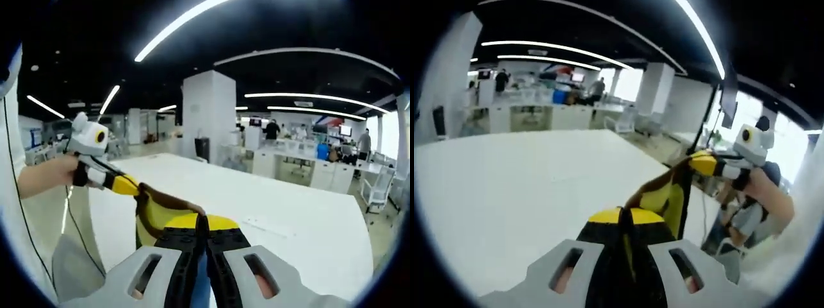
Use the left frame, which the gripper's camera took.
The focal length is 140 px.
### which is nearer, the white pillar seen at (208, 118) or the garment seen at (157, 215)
the garment

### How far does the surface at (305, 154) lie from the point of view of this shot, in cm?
183.5 cm

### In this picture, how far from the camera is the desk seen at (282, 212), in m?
0.568 m

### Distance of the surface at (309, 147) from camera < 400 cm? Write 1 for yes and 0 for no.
1

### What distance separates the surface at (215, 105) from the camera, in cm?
297.9 cm

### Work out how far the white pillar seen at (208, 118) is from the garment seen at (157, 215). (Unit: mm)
3009 mm

